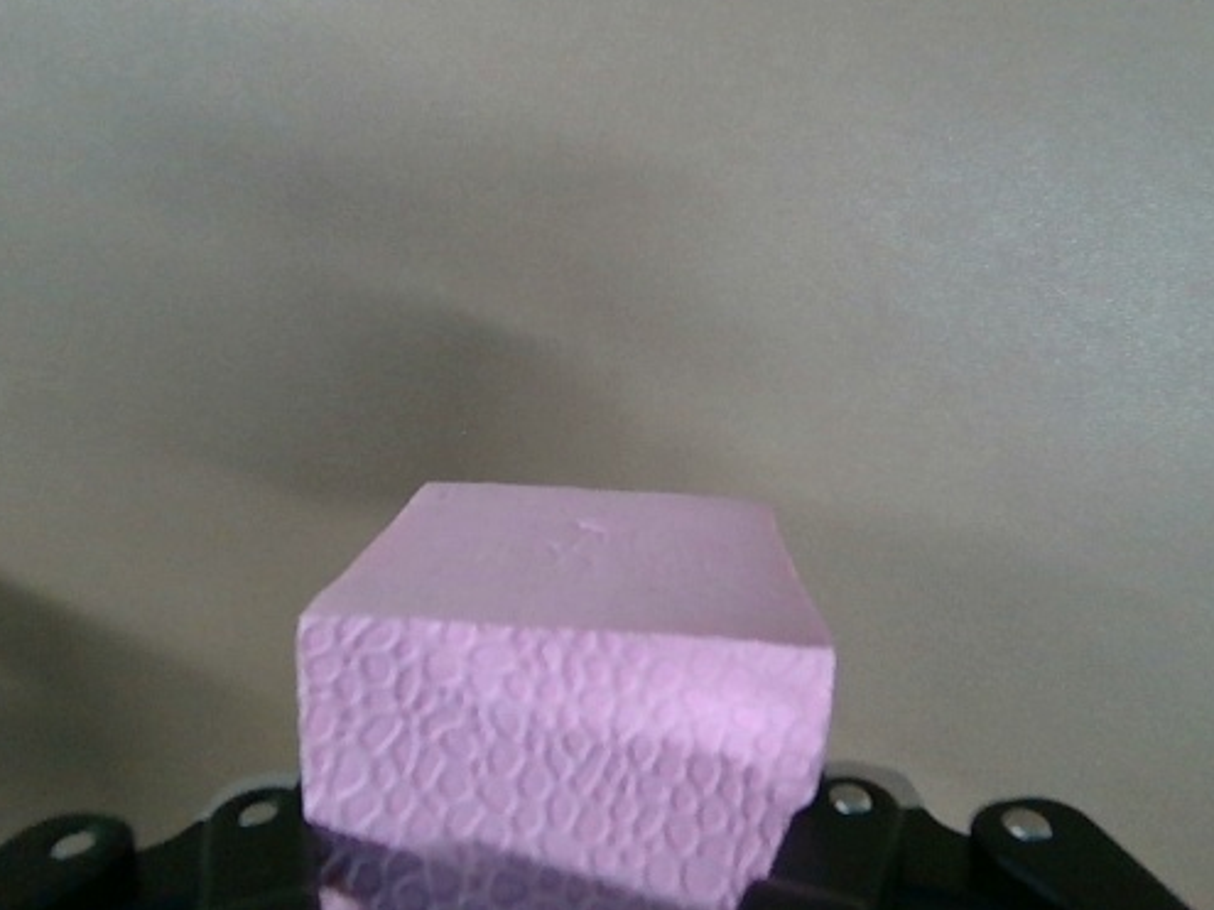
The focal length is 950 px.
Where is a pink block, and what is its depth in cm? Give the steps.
Location: (567, 688)
Opposite edges: (300, 712), (827, 712)
Apparent span = 827 - 300 = 527 px
Actual span ≈ 5.9 cm
Distance from the camera = focal length · actual span / apparent span = 950 · 5.9 / 527 = 10.6 cm
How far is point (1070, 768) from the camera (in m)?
0.298
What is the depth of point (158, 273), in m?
0.299
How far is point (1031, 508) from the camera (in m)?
0.286
